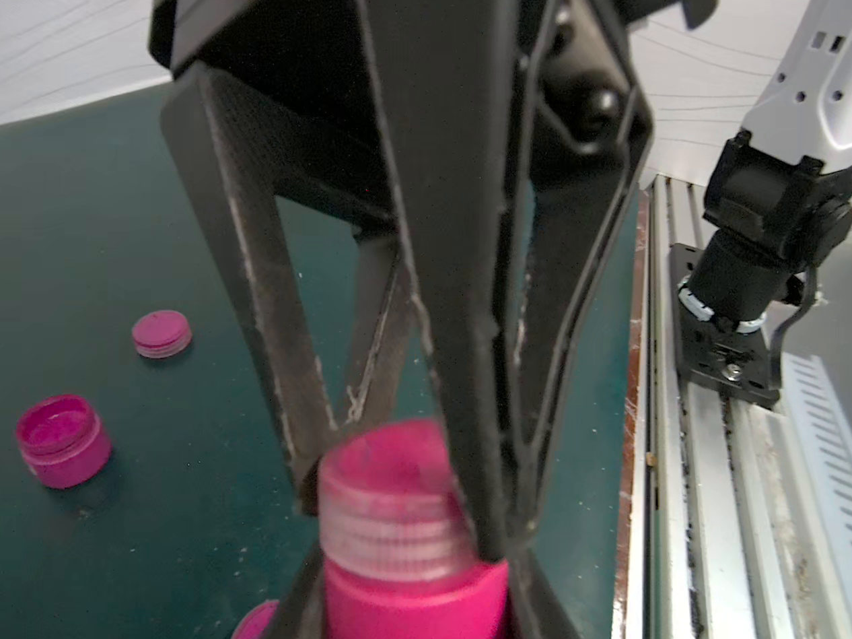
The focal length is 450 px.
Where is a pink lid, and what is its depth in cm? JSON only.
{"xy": [392, 522], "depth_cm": 7.0}
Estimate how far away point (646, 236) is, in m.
0.516
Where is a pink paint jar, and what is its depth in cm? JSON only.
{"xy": [414, 600], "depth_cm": 6.8}
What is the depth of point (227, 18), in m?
0.076
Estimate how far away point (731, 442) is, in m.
0.313
